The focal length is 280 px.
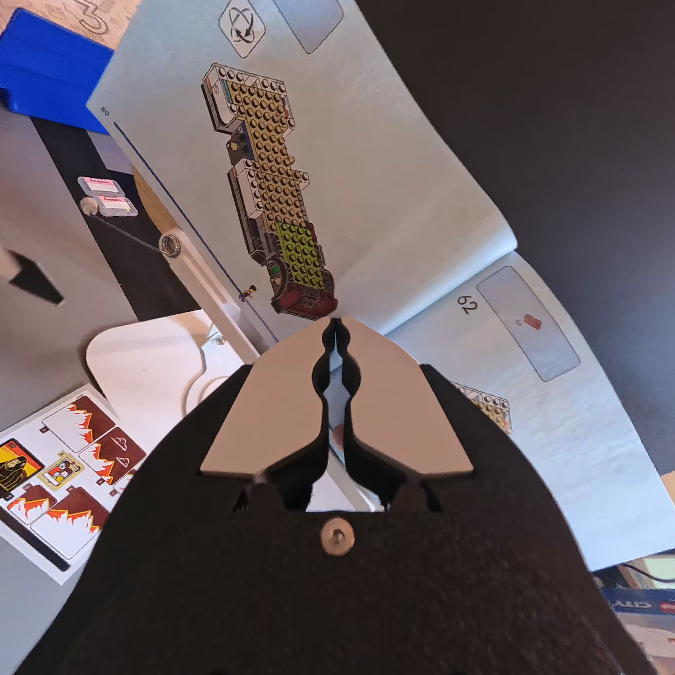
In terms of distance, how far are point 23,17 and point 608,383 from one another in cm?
47.3

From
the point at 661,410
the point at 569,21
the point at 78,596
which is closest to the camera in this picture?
the point at 78,596

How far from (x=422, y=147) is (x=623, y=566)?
150.5 cm

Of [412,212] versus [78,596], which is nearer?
[78,596]

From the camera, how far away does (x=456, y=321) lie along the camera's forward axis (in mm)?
137

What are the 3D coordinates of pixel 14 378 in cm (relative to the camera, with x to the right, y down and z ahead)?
(-22.7, 2.9, 19.9)

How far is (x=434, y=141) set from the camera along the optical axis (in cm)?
11.6

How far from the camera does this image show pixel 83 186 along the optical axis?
11.70 inches

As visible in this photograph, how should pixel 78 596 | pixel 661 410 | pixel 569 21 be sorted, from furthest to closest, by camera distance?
pixel 661 410 → pixel 569 21 → pixel 78 596

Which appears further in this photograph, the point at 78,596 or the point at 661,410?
the point at 661,410

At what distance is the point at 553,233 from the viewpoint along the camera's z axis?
0.123 m

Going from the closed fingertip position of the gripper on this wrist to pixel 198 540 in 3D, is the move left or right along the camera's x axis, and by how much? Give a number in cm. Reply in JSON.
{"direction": "left", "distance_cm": 2.4}

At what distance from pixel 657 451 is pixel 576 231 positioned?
0.380 feet

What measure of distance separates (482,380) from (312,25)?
17.0cm

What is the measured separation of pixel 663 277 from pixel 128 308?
374mm

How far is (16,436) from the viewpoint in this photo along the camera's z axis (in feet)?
0.613

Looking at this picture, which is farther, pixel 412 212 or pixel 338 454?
pixel 338 454

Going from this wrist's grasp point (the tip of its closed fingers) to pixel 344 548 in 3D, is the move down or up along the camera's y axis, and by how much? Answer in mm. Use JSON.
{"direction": "down", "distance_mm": 47}

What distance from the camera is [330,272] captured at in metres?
0.135

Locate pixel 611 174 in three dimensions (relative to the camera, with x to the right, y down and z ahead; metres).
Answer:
(0.110, -0.066, 0.114)

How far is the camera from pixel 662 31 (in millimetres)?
101

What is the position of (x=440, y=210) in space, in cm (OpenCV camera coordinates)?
(4.4, -5.4, 11.9)

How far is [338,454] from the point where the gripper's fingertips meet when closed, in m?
0.074

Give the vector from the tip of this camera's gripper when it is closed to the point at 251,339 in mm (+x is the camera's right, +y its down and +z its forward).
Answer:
(-47, 9, 9)

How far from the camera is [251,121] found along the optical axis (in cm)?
12.8

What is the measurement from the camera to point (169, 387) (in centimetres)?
26.5

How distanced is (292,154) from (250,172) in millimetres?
22
